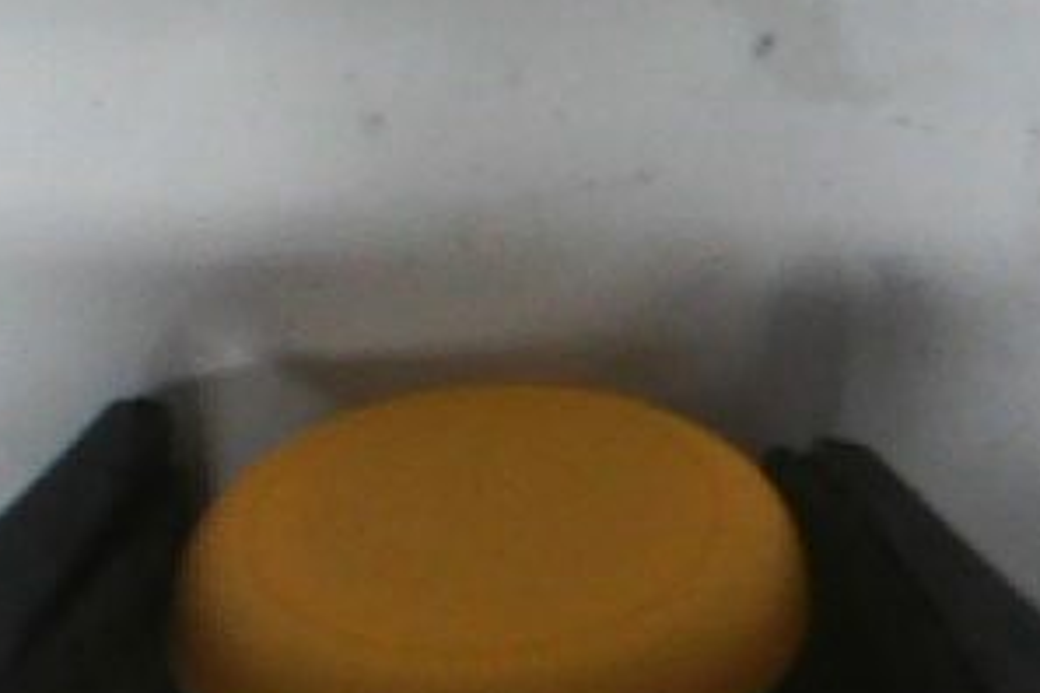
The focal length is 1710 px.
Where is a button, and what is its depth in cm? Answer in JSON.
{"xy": [477, 607], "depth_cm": 9.4}
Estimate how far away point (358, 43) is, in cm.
11.3
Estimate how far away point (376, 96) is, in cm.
11.4
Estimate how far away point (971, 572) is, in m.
0.097
